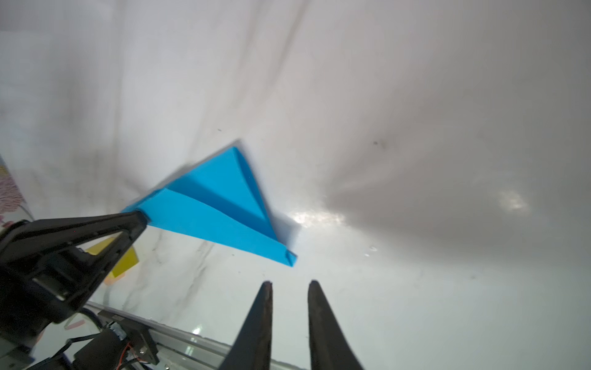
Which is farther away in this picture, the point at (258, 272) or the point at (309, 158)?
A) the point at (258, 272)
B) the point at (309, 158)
A
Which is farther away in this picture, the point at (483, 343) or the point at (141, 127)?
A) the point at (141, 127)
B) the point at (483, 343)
A
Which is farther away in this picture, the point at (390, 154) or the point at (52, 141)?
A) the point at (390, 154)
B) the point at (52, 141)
B
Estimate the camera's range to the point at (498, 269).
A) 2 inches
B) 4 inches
B
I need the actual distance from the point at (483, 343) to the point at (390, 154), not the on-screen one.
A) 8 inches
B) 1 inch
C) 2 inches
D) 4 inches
D
